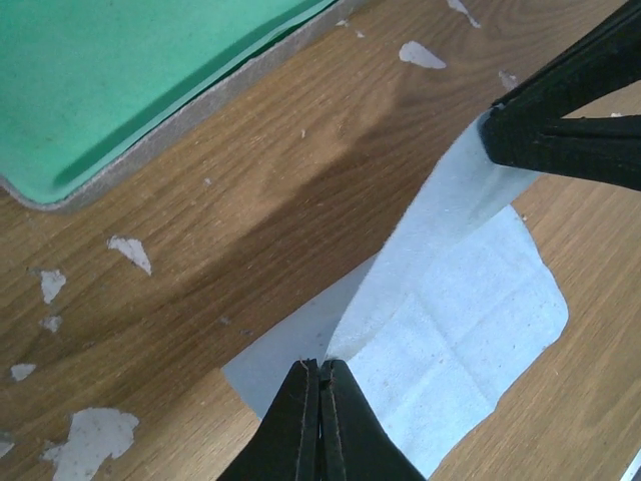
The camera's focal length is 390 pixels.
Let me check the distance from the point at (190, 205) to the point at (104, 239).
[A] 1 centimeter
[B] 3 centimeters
[B] 3 centimeters
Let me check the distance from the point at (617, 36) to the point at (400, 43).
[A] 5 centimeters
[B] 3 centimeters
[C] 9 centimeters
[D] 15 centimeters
[C] 9 centimeters
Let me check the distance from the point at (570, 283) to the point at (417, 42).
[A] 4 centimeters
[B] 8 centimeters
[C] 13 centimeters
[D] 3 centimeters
[C] 13 centimeters
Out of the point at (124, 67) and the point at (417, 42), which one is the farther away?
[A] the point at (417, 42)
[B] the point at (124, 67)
[A] the point at (417, 42)
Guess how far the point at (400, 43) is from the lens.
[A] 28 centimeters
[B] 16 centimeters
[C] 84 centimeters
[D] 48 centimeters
[B] 16 centimeters
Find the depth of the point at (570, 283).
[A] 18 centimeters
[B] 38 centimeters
[A] 18 centimeters
